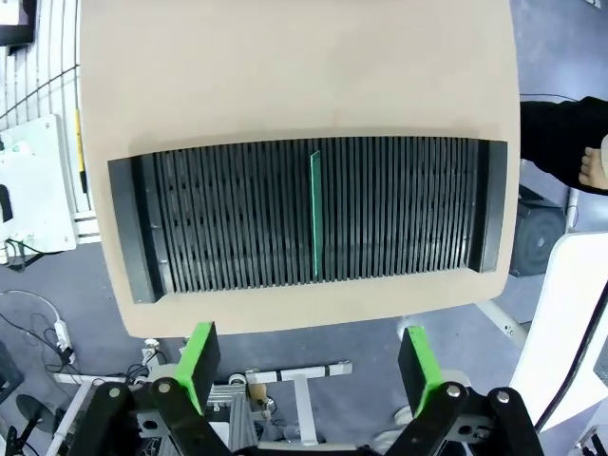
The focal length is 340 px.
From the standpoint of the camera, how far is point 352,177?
0.40m

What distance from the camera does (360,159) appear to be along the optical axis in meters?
0.39

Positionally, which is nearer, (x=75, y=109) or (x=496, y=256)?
(x=496, y=256)

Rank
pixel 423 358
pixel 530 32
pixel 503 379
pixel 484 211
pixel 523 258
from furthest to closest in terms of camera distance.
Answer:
pixel 503 379 → pixel 530 32 → pixel 523 258 → pixel 484 211 → pixel 423 358

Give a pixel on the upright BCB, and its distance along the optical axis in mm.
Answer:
(315, 217), 392 mm

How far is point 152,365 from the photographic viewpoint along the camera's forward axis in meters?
1.42

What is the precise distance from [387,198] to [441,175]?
0.08 meters

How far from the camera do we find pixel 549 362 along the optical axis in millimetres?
607

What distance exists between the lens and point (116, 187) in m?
0.34

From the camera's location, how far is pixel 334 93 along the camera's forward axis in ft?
1.26

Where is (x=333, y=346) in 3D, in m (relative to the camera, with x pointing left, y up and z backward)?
(-0.143, -0.529, -1.574)

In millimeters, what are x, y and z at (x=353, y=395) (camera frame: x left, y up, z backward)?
(-271, -869, -1700)

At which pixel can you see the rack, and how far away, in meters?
(191, 214), 0.387 meters

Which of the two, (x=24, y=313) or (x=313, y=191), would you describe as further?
(x=24, y=313)

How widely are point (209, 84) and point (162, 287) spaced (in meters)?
0.26

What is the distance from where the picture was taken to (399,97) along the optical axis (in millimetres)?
390

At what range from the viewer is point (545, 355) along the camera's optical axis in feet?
1.95

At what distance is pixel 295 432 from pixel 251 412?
33.9 centimetres

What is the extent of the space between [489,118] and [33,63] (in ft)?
2.55
